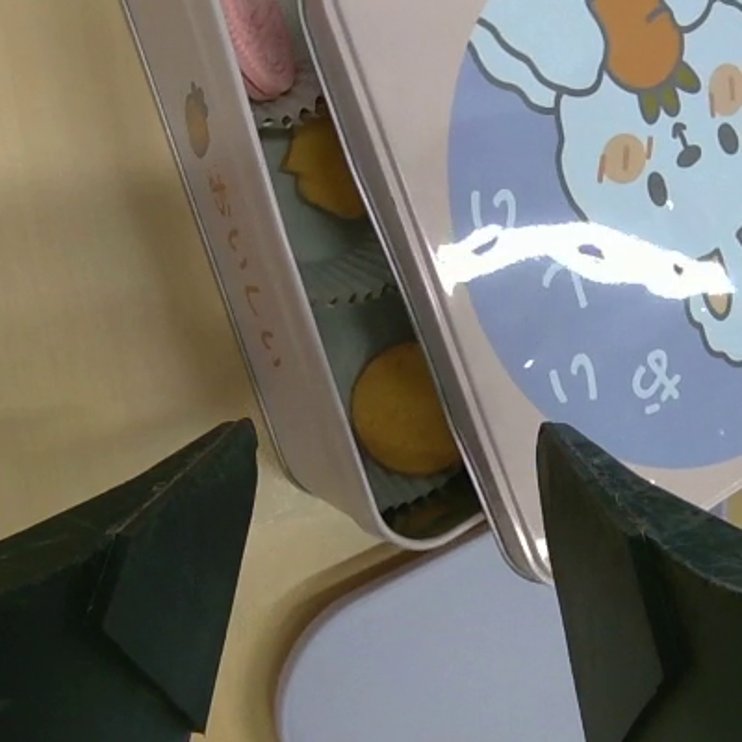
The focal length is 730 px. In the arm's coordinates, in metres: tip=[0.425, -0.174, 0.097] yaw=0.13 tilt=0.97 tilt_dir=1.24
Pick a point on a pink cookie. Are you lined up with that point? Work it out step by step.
Pink cookie: pixel (256, 21)
Going straight down, the gripper lands at: (301, 409)
Gap right in the picture ≈ -0.008 m
Gap up in the picture ≈ 0.100 m
Picture right, in the arm's axes = (cos(yaw), sin(yaw)) = (cos(0.13), sin(0.13)) = (0.992, 0.130)
Picture up, in the arm's axes = (-sin(yaw), cos(yaw)) = (-0.130, 0.992)
Move = gap right × picture right + gap up × picture up = -0.008 × (0.992, 0.130) + 0.100 × (-0.130, 0.992) = (-0.021, 0.098) m
Target = tip + move = (0.425, -0.174) + (-0.021, 0.098) = (0.404, -0.076) m
Distance to move = √((-0.021)² + 0.098²) = 0.100 m
Lined up (within 0.02 m)? 0.100 ≥ 0.02, so no
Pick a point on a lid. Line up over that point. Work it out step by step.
Lid: pixel (607, 108)
Going straight down, the gripper lands at: (301, 409)
Gap right in the picture ≈ 0.073 m
Gap up in the picture ≈ 0.078 m
Picture right, in the arm's axes = (cos(yaw), sin(yaw)) = (cos(0.13), sin(0.13)) = (0.992, 0.130)
Picture up, in the arm's axes = (-sin(yaw), cos(yaw)) = (-0.130, 0.992)
Move = gap right × picture right + gap up × picture up = 0.073 × (0.992, 0.130) + 0.078 × (-0.130, 0.992) = (0.062, 0.087) m
Target = tip + move = (0.425, -0.174) + (0.062, 0.087) = (0.487, -0.087) m
Distance to move = √(0.062² + 0.087²) = 0.107 m
Lined up to begin with (within 0.02 m)? 0.107 ≥ 0.02, so no
